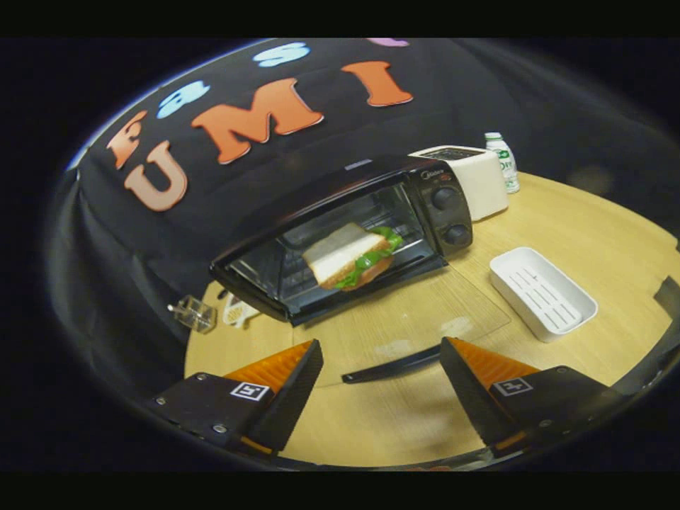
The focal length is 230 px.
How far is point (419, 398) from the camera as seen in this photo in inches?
7.89

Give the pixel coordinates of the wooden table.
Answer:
(599,234)

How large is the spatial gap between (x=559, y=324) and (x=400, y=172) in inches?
11.51

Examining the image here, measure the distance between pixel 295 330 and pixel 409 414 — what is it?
0.834ft

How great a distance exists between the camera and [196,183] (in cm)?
67.4

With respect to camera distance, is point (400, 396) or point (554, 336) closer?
point (554, 336)

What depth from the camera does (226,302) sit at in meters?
0.66

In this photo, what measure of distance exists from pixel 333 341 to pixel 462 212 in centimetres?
28.7

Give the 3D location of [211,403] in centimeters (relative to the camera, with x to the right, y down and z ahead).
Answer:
(-5.5, 6.4, 6.1)

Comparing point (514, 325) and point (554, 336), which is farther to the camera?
point (514, 325)

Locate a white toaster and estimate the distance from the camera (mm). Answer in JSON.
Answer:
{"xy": [479, 181], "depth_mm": 339}

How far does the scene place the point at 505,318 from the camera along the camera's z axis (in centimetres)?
22.5

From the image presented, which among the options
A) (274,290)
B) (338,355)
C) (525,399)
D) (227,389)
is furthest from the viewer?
(274,290)

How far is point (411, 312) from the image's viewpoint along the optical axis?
1.008 feet

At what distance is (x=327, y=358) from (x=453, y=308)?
199 mm

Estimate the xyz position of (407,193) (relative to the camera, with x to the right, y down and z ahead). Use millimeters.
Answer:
(82, -89, 273)

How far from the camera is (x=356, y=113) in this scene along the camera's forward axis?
0.60 metres

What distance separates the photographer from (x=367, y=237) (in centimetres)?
32.5

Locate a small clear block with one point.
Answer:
[193, 313]

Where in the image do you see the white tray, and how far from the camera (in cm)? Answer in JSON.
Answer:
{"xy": [542, 295], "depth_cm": 20.8}

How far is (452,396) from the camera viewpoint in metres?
0.18

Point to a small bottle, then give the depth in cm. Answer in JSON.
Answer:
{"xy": [504, 163], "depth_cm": 38.1}
